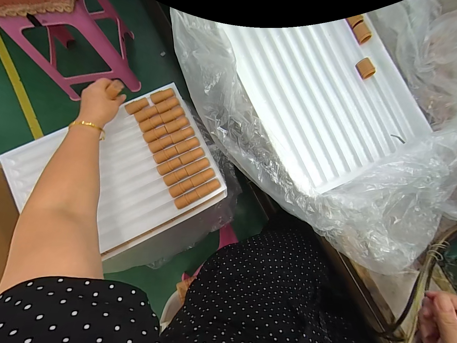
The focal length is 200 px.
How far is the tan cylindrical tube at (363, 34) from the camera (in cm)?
43.2
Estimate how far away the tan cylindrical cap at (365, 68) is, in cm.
41.7
